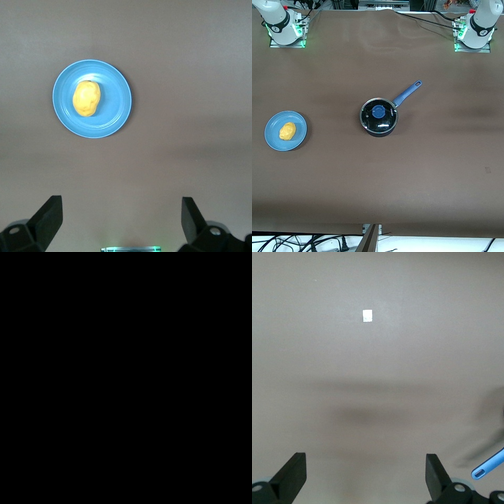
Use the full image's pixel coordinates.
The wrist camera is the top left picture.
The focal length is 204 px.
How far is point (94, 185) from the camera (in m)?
0.600
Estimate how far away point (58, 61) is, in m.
0.514
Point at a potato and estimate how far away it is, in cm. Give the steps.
Location: (87, 97)
Opposite edges: (80, 115), (92, 81)
Apparent size = sqrt((92 - 80)**2 + (115 - 81)**2) = 36 px
Actual size ~ 8.6 cm
Depth = focal length * actual size / apparent size = 204 * 8.6 / 36 = 48.7 cm
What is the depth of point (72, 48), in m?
0.507
